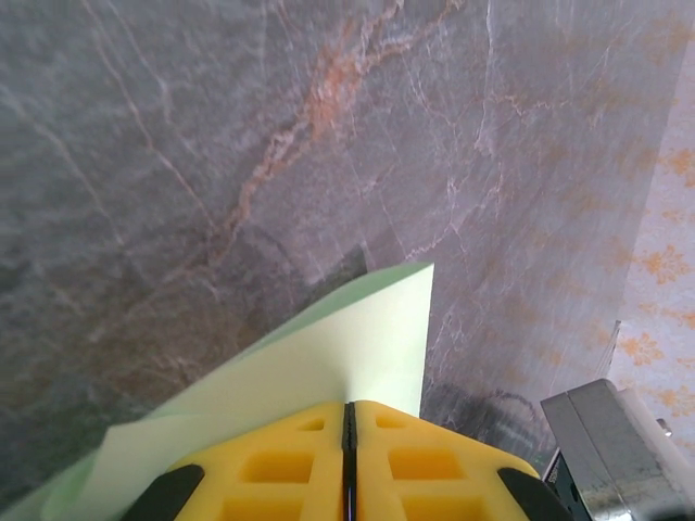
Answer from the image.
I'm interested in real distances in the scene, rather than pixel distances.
Now find how far point (201, 265) is from point (484, 30). Answer: 3.7 inches.
Now find how far point (678, 373) is from point (402, 41). Answer: 29.7 inches.
Now find how far point (429, 170) is from point (348, 163). Answer: 1.2 inches.
Next: point (348, 163) or point (429, 170), which is closer to the camera? Answer: Point (348, 163).
What's the depth to point (484, 30)? Answer: 4.3 inches.
For this image, determine the depth of point (402, 41). Answer: 3.3 inches.
How far away from the viewer does point (614, 280) sit? Answer: 17.8 inches.
What distance is point (201, 265) from the camera at? Answer: 2.4 inches.
